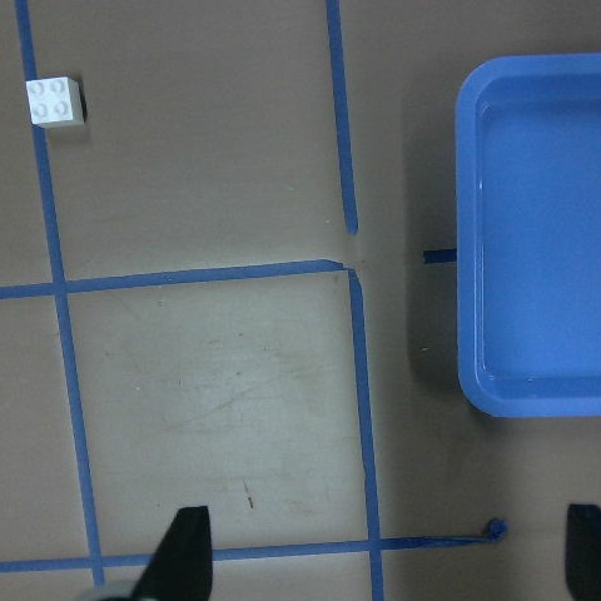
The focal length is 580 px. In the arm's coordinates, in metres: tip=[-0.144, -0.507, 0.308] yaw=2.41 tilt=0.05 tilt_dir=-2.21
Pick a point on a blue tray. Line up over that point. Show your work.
Blue tray: pixel (600, 162)
Where the gripper would land: (366, 347)
Offset right in the picture ≈ 0.186 m
Offset up in the picture ≈ 0.143 m
Picture right, in the arm's axes = (cos(yaw), sin(yaw)) = (cos(2.41), sin(2.41)) = (-0.744, 0.668)
Picture up, in the arm's axes = (-sin(yaw), cos(yaw)) = (-0.668, -0.744)
Move = offset right × picture right + offset up × picture up = 0.186 × (-0.744, 0.668) + 0.143 × (-0.668, -0.744) = (-0.234, 0.018) m
Goal = tip + move = (-0.144, -0.507) + (-0.234, 0.018) = (-0.378, -0.489) m
Distance to move = √((-0.234)² + 0.018²) = 0.235 m
Lined up before moving (within 0.02 m)? 0.235 ≥ 0.02, so no
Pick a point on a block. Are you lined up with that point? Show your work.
Block: pixel (55, 100)
Where the gripper would land: (366, 347)
Offset right in the picture ≈ -0.230 m
Offset up in the picture ≈ 0.197 m
Picture right, in the arm's axes = (cos(yaw), sin(yaw)) = (cos(2.41), sin(2.41)) = (-0.744, 0.668)
Picture up, in the arm's axes = (-sin(yaw), cos(yaw)) = (-0.668, -0.744)
Move = offset right × picture right + offset up × picture up = -0.230 × (-0.744, 0.668) + 0.197 × (-0.668, -0.744) = (0.040, -0.300) m
Goal = tip + move = (-0.144, -0.507) + (0.040, -0.300) = (-0.104, -0.807) m
Distance to move = √(0.040² + (-0.300)²) = 0.303 m
Lined up (within 0.02 m)? 0.303 ≥ 0.02, so no
